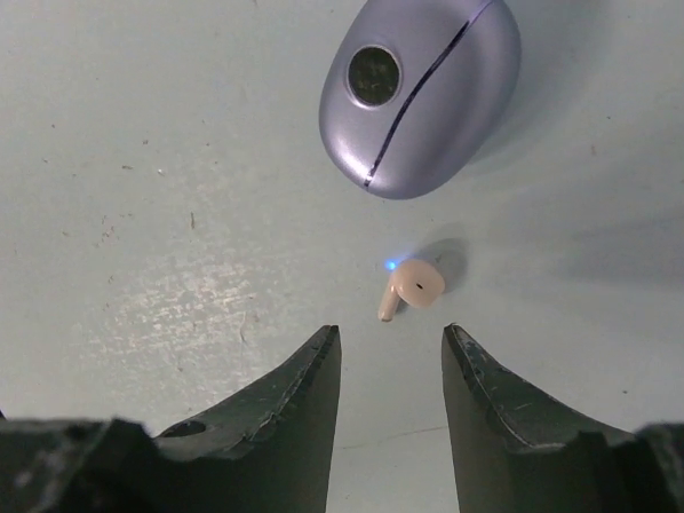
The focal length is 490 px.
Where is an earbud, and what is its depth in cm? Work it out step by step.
Position in the image: (418, 285)
Edge pixels: (399, 265), (414, 307)
Size in pixels = √((414 - 399)² + (307 - 265)²) = 45 px
Actual size ≈ 1.5 cm
Depth = focal length × actual size / size in pixels = 490 × 1.5 / 45 = 16.3 cm
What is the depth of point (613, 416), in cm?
16.9
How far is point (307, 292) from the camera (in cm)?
19.8
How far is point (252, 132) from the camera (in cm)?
18.0
